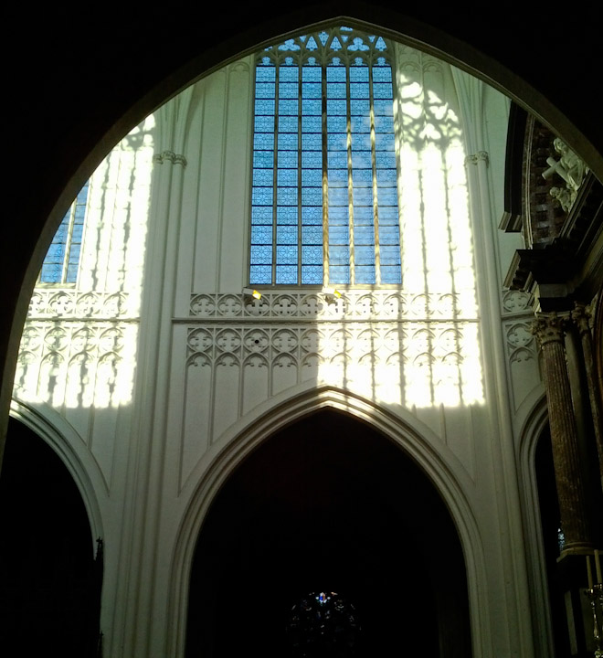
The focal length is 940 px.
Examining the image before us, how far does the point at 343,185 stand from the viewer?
1423 cm

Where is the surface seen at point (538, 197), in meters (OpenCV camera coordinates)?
(2.77, -1.53, 11.00)

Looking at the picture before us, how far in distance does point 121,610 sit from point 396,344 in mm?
4876

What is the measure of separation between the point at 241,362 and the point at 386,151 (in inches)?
165

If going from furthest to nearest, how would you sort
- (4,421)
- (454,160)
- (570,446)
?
(454,160)
(570,446)
(4,421)

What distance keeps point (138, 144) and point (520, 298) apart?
608cm

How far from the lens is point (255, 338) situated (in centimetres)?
1271

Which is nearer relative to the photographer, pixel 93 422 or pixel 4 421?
pixel 4 421

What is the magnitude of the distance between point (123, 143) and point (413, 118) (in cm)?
440

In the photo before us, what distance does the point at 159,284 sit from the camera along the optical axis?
1289 cm

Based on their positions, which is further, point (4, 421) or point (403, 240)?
point (403, 240)

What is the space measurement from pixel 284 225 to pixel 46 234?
9991 mm

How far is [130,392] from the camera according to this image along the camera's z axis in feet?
40.6

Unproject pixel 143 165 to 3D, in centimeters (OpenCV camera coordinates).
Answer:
(-235, -243, 1402)

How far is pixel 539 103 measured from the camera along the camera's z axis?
4492 mm

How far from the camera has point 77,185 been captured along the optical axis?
14.1 feet

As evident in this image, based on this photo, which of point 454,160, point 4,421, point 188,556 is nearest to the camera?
point 4,421

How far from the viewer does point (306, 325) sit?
1280 cm

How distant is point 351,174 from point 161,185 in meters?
2.87

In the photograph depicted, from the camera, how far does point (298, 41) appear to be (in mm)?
15289

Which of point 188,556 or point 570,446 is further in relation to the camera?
point 188,556

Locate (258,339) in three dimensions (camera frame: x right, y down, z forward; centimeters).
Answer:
(-59, 14, 1271)

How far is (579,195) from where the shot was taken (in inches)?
372
